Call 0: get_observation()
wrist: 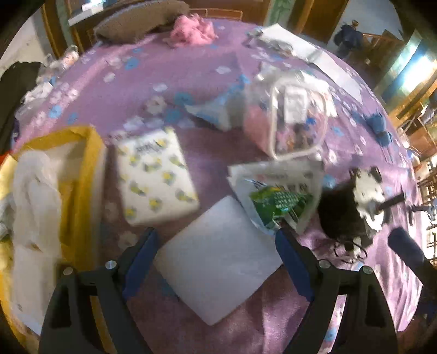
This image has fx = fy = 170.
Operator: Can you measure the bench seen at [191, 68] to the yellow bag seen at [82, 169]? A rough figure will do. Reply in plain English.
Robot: The direct distance between the bench seen at [191, 68] and the yellow bag seen at [82, 169] works out to 20 cm.
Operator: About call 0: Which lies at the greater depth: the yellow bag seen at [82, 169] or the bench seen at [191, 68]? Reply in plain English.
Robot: Of the yellow bag seen at [82, 169] and the bench seen at [191, 68], the one farther from the camera is the bench.
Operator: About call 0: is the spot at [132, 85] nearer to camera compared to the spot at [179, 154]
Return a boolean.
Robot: False
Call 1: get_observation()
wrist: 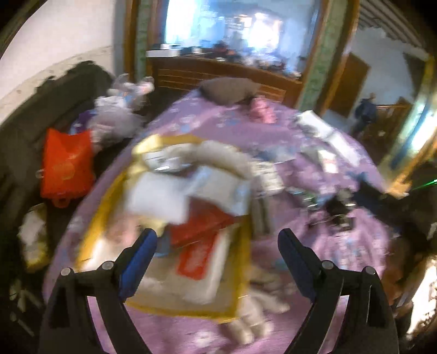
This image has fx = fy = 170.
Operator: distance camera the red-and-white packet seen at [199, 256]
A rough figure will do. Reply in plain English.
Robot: From where the picture was taken, the red-and-white packet seen at [199, 256] is about 18 cm away.
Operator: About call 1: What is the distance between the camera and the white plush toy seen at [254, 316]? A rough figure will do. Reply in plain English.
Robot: The distance from the camera to the white plush toy seen at [254, 316] comes out to 16 cm.
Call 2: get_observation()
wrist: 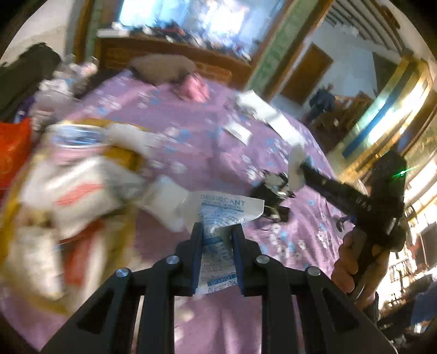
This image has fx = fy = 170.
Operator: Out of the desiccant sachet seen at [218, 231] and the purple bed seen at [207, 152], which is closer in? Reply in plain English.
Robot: Looking at the desiccant sachet seen at [218, 231] and the purple bed seen at [207, 152], what sits nearer the lens is the desiccant sachet.
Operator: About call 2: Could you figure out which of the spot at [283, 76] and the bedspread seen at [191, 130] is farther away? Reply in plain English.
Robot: Out of the spot at [283, 76] and the bedspread seen at [191, 130], the one further from the camera is the spot at [283, 76].
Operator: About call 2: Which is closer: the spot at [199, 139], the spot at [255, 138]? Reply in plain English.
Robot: Depth-wise, of the spot at [199, 139] and the spot at [255, 138], the nearer is the spot at [199, 139].
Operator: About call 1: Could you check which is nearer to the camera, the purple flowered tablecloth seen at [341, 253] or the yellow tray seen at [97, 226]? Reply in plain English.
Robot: Between the yellow tray seen at [97, 226] and the purple flowered tablecloth seen at [341, 253], the nearer to the camera turns out to be the yellow tray.
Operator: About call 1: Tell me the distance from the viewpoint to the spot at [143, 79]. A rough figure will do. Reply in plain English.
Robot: From the lens, the spot at [143, 79] is about 92 cm away.
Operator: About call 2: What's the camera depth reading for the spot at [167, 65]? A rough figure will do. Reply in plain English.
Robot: The picture puts the spot at [167, 65] at a depth of 44 cm.
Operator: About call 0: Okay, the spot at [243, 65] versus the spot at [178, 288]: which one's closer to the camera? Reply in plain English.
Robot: Measured from the camera, the closer of the spot at [243, 65] and the spot at [178, 288] is the spot at [178, 288].
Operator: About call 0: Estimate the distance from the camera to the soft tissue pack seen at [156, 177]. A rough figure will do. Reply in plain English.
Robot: The camera sees the soft tissue pack seen at [156, 177] at a depth of 12 cm.
